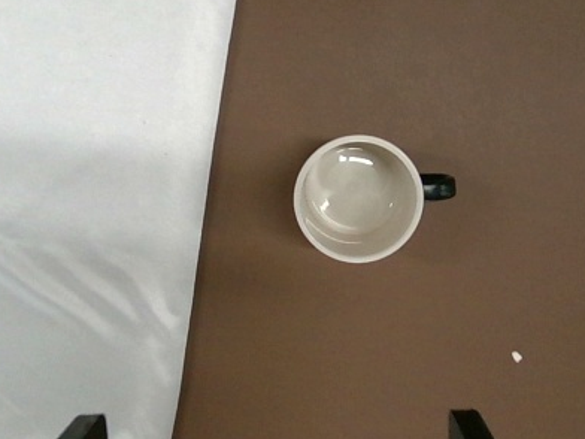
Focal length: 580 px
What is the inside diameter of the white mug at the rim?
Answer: 86 millimeters
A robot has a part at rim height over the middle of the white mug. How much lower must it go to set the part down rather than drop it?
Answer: 85 millimeters
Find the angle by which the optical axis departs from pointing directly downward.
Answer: 10°
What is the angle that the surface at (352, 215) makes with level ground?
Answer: 3°
